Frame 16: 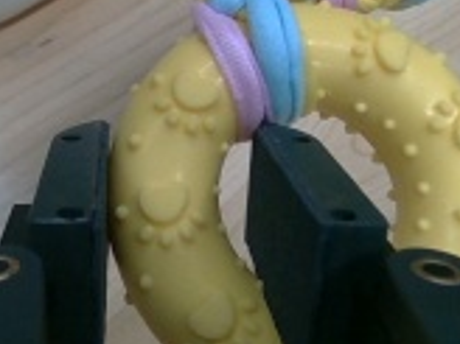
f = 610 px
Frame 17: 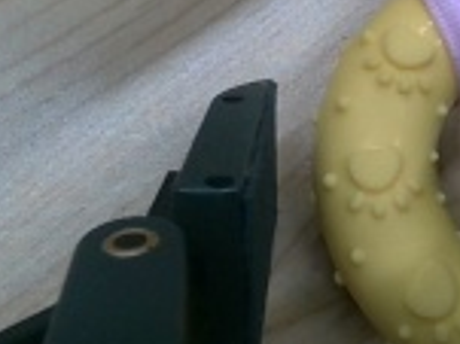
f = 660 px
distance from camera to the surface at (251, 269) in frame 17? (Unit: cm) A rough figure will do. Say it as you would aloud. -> Seven centimetres
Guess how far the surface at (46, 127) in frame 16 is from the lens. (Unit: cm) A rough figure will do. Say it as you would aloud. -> Twenty-one centimetres
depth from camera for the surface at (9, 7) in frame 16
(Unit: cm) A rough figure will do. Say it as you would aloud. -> Twenty-one centimetres
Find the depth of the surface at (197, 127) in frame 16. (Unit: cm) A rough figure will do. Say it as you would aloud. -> Nine centimetres
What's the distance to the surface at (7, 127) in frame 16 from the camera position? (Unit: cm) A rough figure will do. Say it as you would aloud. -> Twenty-one centimetres
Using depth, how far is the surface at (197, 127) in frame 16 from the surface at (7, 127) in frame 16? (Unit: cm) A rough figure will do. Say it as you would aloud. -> Fifteen centimetres
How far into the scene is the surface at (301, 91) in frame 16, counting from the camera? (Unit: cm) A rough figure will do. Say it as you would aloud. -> Nine centimetres
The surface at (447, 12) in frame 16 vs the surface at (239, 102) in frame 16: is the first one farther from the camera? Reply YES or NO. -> YES
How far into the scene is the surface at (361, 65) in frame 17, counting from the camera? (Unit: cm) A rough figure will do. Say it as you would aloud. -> Eight centimetres
